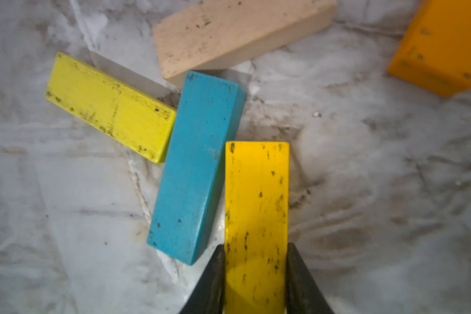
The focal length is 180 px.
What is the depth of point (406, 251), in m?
0.086
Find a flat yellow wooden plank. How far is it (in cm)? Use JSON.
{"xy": [257, 191], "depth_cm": 8.2}
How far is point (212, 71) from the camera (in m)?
0.103
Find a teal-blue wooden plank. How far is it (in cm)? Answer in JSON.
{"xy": [197, 163], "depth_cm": 9.3}
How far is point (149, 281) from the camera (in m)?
0.115
